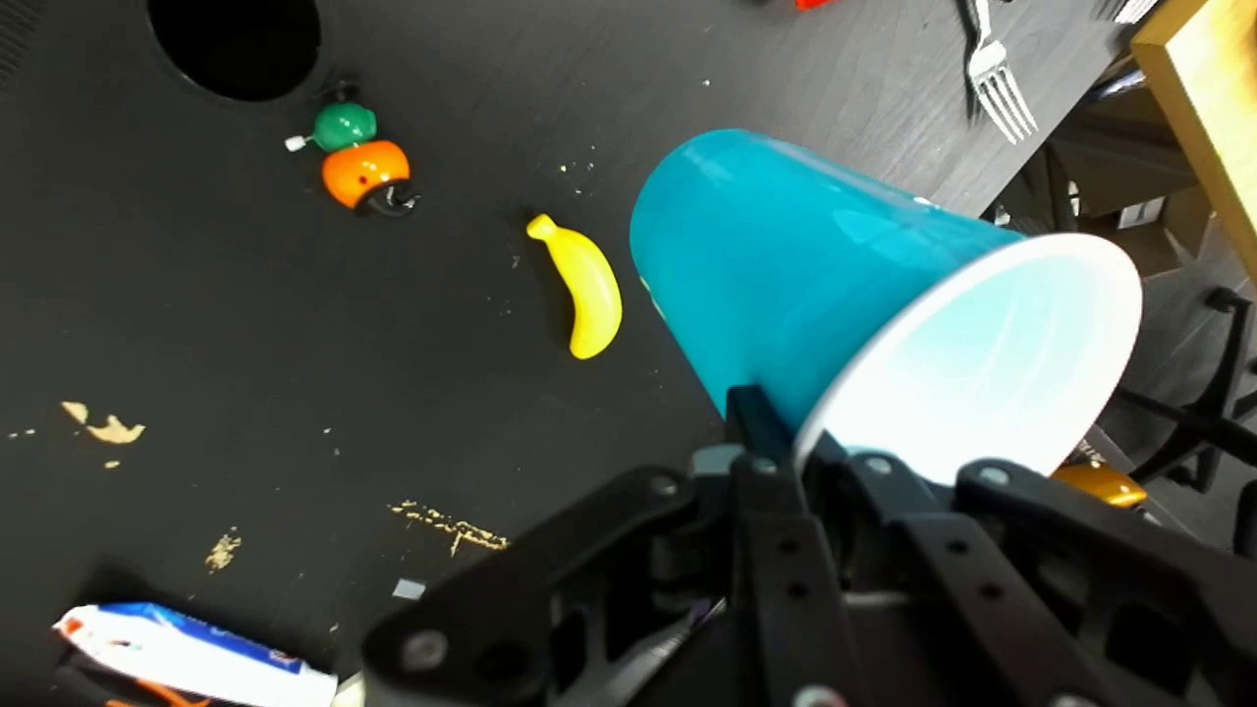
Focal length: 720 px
Query: Hey, how wide's the orange toy at (368, 168)? Round it.
Result: 0.04 m
Query: I need to know which is nearer the camera, the orange toy at (368, 168) or the fork at (997, 91).
(A) the orange toy (B) the fork
Result: (A)
